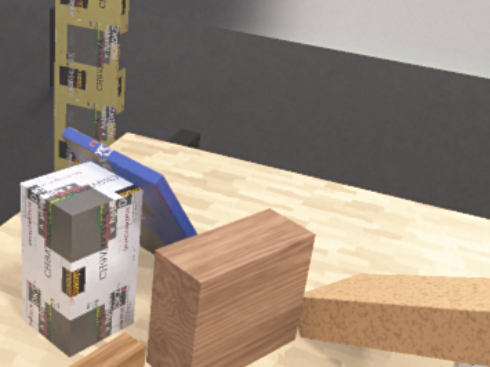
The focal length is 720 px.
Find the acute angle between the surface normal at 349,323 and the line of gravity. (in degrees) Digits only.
90

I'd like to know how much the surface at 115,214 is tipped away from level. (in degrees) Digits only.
90

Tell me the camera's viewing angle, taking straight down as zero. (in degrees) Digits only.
64

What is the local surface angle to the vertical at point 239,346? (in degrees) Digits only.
0

